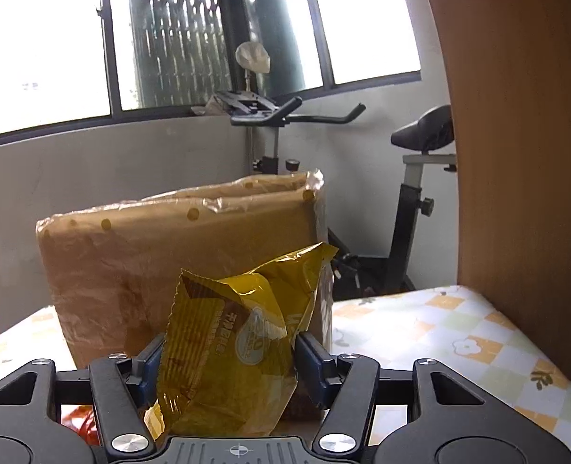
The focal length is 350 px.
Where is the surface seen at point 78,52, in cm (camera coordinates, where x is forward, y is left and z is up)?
(126.3, 90.5, 85.5)

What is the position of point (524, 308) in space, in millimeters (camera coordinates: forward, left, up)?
(528, -445, -125)

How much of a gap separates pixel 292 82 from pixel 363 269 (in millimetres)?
1102

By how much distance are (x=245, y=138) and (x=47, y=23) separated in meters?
1.167

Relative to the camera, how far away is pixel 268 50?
179.8 cm

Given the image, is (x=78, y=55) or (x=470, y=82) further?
(x=78, y=55)

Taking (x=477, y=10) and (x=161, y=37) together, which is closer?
(x=477, y=10)

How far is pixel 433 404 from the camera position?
0.068m

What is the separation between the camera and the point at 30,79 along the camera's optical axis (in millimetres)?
1122

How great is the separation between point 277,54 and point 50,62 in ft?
3.792

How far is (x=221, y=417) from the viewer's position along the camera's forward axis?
0.097 meters

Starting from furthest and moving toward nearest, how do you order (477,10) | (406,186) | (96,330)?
1. (406,186)
2. (477,10)
3. (96,330)

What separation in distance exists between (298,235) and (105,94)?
1529 millimetres

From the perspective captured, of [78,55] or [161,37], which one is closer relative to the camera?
[78,55]

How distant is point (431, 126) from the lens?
2.728 feet

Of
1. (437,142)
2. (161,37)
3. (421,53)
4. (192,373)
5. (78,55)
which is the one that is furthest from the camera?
(161,37)

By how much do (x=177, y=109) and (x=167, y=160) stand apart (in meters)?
0.318

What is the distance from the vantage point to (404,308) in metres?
0.544

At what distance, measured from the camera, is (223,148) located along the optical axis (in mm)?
1677

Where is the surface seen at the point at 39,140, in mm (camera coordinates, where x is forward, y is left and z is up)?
(1051, 897, 367)

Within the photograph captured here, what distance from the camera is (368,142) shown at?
4.459 feet

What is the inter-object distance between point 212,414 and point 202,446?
1.81 inches

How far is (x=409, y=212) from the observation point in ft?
3.347
